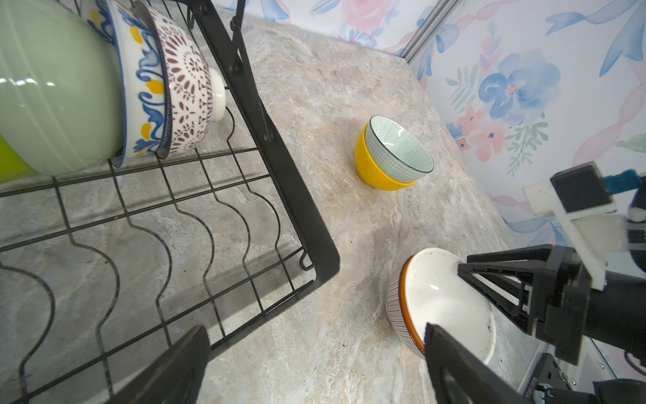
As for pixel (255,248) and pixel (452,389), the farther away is pixel (255,248).
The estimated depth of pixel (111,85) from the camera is 15.1 cm.
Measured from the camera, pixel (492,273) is 25.1 cm away.
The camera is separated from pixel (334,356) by 23.5 cm.
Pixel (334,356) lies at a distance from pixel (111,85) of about 28.4 cm.
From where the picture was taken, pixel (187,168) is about 23.5 cm away.
